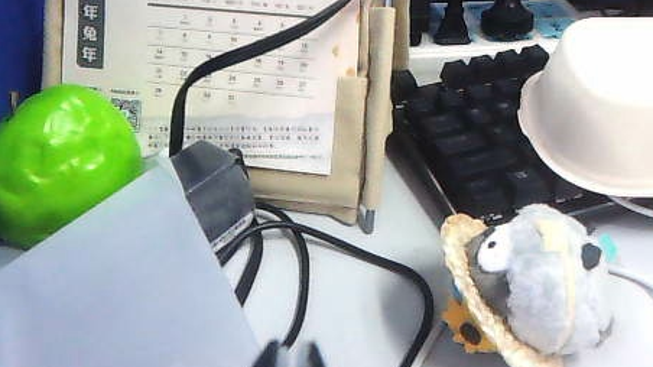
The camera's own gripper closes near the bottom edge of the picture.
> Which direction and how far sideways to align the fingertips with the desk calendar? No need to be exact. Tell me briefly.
Approximately 11 centimeters left.
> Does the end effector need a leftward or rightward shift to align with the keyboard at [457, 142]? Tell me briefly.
Going by the photo, right.
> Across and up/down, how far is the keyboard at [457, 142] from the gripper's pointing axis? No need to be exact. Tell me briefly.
It's 6 centimeters right and 12 centimeters down.
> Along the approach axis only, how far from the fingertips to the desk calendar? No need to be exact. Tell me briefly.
Around 27 centimeters forward.
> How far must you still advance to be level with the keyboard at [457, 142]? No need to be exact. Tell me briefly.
Around 24 centimeters to go.
